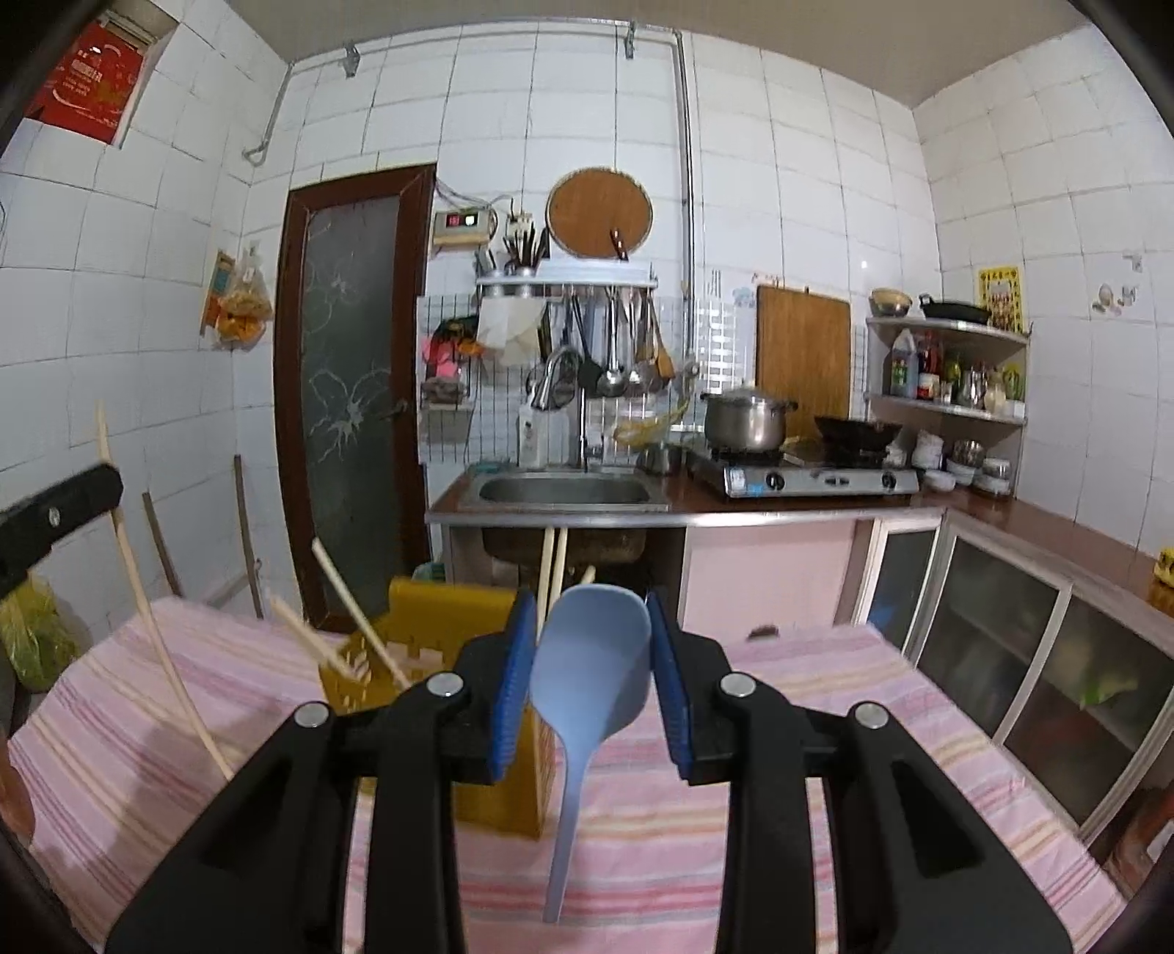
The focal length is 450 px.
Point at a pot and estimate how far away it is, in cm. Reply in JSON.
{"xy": [748, 424], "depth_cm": 118.6}
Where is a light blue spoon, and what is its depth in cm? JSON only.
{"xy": [591, 676], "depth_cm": 10.0}
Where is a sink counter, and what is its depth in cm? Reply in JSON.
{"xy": [571, 491], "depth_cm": 123.1}
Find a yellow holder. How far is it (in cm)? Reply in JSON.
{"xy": [432, 646], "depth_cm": 31.1}
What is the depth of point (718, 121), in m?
1.33
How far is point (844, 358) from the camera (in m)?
1.55
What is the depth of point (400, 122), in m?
1.24
